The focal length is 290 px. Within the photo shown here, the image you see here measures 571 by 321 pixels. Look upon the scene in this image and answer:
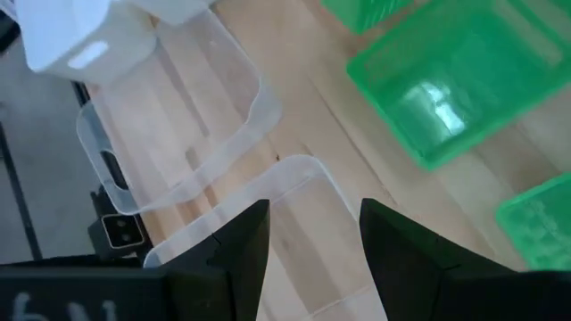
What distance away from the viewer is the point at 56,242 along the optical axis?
1611 millimetres

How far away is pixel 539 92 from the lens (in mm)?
249

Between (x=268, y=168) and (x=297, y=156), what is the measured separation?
0.035 metres

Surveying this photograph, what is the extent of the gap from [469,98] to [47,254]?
2.130 m

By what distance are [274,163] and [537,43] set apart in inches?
10.50

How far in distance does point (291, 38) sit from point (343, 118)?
4.49 inches

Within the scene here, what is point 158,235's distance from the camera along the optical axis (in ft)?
1.198

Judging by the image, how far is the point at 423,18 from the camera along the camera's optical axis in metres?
0.286

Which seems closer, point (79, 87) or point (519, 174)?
point (519, 174)

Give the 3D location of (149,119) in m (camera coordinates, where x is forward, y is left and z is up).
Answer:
(0.391, 0.190, 0.059)

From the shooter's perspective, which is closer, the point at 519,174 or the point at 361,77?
the point at 519,174

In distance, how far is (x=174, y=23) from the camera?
386 mm

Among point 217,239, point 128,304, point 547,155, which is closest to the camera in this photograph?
point 128,304

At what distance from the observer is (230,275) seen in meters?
0.061

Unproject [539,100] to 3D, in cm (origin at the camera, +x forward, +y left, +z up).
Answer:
(24.9, -21.4, 5.5)

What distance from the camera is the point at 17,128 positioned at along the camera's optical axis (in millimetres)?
1847

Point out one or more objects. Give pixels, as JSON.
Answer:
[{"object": "clear see-through plastic basket", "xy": [303, 230]}]

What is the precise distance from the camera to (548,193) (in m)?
0.238
